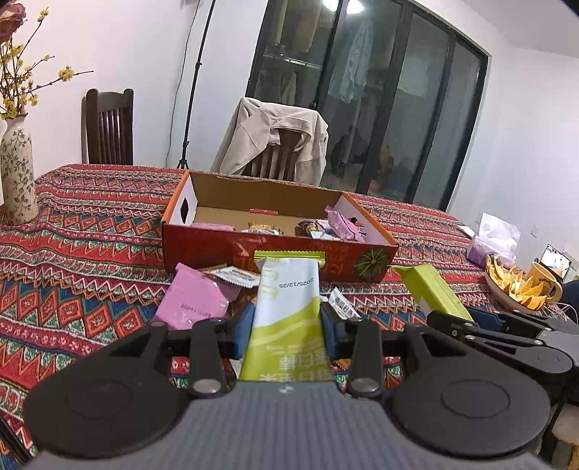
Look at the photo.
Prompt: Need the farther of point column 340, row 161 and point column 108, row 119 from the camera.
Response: point column 340, row 161

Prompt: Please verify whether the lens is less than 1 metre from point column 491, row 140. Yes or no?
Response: no

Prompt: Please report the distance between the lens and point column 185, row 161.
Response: 1.76 metres

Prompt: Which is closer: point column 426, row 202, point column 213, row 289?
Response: point column 213, row 289

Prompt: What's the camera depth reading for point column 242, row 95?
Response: 1.73 metres

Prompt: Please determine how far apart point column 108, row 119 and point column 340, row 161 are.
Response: 2.01 metres

